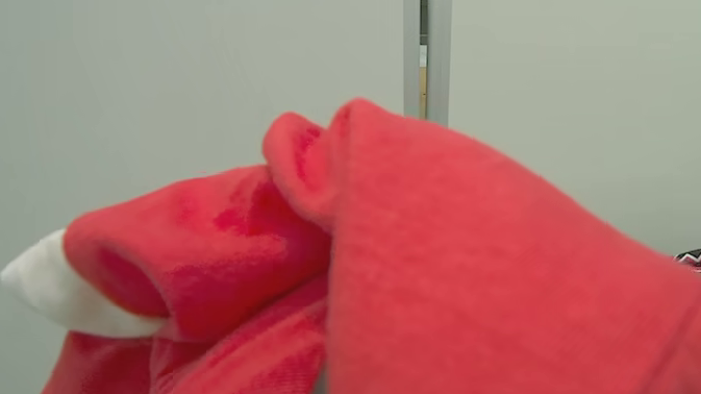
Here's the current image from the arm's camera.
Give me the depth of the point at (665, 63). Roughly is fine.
about 103 cm

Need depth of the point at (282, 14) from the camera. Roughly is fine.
about 72 cm

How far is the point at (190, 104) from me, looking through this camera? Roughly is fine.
about 71 cm

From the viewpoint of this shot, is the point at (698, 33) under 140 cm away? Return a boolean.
true

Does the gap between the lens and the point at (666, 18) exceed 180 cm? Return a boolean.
false

